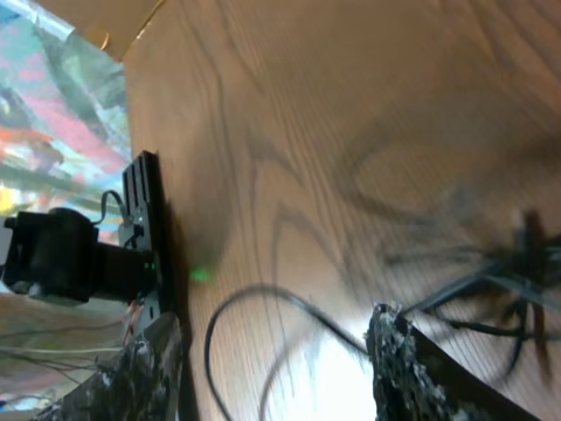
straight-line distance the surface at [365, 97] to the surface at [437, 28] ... 0.08 metres
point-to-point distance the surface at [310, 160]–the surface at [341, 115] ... 0.05 metres
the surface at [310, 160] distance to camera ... 0.37 metres
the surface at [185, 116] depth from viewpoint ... 0.55 metres
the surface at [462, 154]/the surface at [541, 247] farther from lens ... The surface at [462, 154]
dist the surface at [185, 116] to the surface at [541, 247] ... 0.46 metres
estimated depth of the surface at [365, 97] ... 0.35 metres
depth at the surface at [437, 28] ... 0.32 metres
